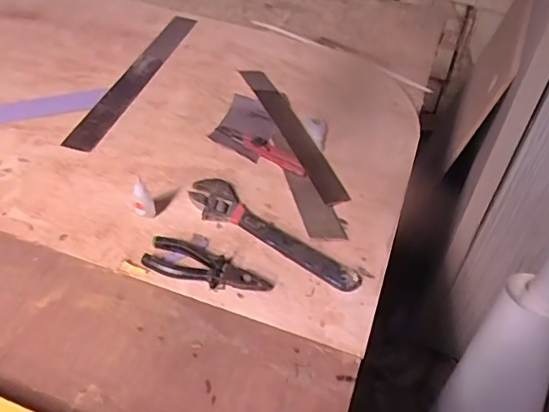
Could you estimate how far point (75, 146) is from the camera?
2.852 feet

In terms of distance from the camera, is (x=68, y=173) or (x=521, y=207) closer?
(x=68, y=173)

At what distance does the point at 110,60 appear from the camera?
3.399 ft

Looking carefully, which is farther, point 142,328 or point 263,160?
point 263,160

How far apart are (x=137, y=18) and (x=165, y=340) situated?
0.803 m

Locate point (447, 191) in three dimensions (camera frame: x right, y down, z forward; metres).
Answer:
(0.482, -0.040, 1.468)

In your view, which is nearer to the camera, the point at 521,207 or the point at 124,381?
the point at 124,381

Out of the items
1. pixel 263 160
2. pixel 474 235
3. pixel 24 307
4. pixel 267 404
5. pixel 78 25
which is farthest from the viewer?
pixel 474 235

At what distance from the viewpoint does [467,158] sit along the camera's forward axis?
1.325 m

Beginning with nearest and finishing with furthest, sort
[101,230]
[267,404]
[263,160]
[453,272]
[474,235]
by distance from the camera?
[267,404]
[101,230]
[263,160]
[474,235]
[453,272]

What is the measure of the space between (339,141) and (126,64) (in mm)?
455

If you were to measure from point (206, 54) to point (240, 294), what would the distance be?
579 mm

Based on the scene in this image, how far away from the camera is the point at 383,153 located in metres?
0.935

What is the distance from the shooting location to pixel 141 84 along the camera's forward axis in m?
1.041

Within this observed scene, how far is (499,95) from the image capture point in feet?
3.541

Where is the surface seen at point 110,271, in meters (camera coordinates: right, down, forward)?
(-0.224, 0.090, 0.722)

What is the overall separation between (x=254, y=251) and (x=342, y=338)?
0.179m

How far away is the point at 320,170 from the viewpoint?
872 millimetres

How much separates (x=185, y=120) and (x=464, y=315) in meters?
0.971

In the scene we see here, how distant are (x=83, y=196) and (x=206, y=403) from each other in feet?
1.252

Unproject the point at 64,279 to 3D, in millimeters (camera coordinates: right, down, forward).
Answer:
(-283, 99, 712)

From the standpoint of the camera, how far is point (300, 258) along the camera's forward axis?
0.763m

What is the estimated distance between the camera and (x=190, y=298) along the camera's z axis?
0.707m
